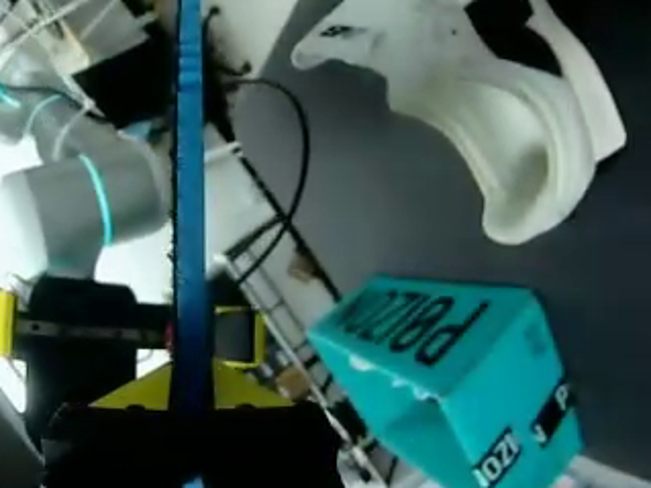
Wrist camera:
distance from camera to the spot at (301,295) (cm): 339.8
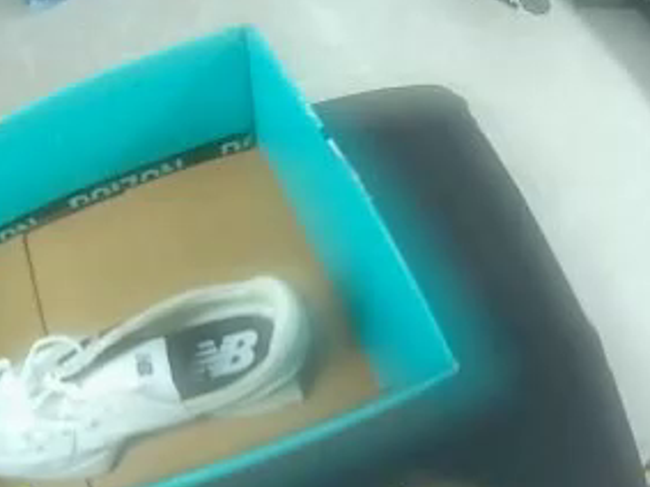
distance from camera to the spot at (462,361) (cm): 40.4
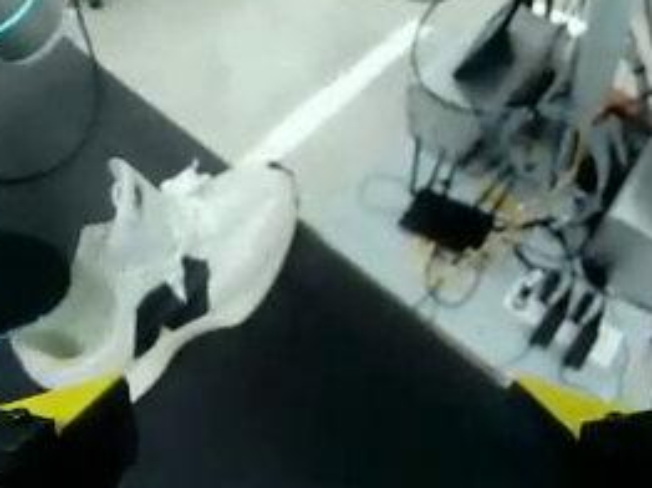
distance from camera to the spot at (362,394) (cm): 41.5
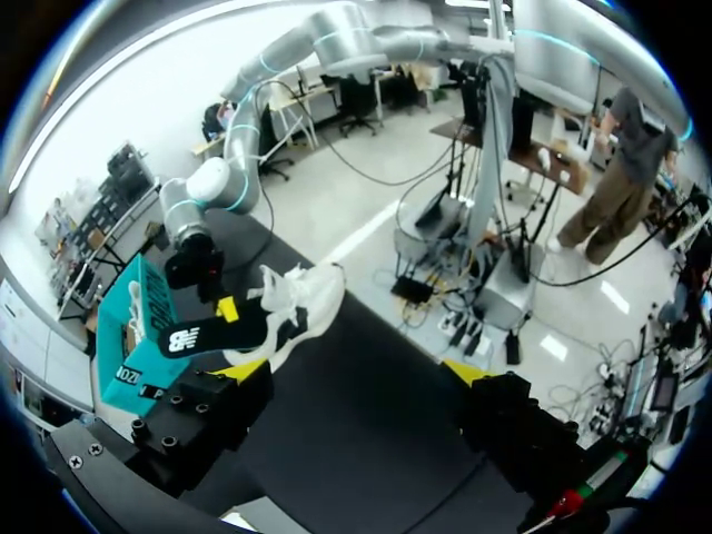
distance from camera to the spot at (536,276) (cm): 87.0
